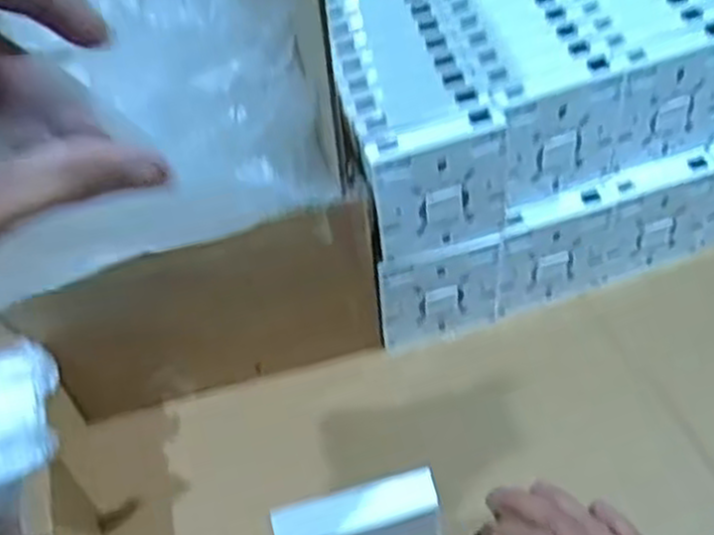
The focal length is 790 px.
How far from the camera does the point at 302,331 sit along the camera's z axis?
555 millimetres

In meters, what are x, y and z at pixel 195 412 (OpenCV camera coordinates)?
(-0.112, 0.103, 0.555)

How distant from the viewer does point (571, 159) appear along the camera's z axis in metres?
0.532

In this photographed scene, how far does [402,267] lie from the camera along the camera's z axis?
52.3 cm

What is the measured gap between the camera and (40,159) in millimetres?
239

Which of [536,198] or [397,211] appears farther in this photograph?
[536,198]

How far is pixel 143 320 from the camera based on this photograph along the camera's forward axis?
48.6 centimetres

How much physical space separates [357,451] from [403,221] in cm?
15.7

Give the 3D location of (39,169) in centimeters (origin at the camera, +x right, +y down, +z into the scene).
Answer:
(-9.2, -2.8, 23.8)

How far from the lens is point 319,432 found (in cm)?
53.7

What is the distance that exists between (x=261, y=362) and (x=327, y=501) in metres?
0.171

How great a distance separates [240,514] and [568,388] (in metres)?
0.241

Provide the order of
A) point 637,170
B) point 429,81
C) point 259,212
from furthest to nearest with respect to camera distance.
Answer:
point 637,170 > point 429,81 > point 259,212

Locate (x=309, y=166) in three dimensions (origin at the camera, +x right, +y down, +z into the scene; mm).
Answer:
(-29, -62, 501)

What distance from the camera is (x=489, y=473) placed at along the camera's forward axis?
1.673 ft

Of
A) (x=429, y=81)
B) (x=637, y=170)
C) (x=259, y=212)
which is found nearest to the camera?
(x=259, y=212)

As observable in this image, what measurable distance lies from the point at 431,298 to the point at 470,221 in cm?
6.9

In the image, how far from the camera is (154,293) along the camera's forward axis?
1.533 ft

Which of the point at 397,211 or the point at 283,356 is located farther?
the point at 283,356

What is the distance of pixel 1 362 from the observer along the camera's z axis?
46.5 centimetres

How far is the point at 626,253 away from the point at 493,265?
11.8 centimetres

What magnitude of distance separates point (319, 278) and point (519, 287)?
6.12 inches

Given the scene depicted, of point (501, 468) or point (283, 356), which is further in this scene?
point (283, 356)
